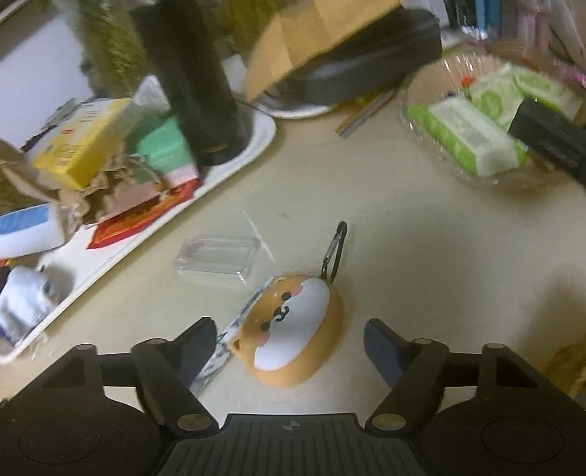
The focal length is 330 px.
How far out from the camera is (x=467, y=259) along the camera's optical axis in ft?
0.694

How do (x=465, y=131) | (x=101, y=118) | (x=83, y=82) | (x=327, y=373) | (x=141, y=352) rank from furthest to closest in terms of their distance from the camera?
(x=83, y=82) > (x=101, y=118) > (x=465, y=131) > (x=327, y=373) > (x=141, y=352)

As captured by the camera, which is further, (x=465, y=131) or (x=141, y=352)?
(x=465, y=131)

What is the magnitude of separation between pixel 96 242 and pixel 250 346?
23.4 cm

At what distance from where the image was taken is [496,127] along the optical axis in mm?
227

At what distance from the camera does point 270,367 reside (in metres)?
0.162

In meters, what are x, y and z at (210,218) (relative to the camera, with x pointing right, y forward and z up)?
(-0.075, 0.295, 0.018)

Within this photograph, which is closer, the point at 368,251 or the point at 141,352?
the point at 141,352

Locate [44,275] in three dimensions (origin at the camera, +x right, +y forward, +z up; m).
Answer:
(-0.249, 0.259, -0.035)

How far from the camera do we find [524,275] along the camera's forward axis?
0.191 metres

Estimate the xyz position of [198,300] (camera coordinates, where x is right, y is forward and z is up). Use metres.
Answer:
(-0.073, 0.244, -0.048)

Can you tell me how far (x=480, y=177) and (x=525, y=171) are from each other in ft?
0.147

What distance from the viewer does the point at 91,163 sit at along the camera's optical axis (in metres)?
0.251

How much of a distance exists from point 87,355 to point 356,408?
0.149 m

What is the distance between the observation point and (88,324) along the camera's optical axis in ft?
0.834

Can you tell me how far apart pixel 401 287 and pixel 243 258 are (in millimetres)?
122

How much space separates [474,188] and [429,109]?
3.28 inches

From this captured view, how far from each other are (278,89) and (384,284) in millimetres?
275

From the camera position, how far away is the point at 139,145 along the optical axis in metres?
0.291

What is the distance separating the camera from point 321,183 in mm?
291

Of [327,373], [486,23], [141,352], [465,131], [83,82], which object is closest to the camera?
[141,352]

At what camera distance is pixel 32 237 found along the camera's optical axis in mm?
292
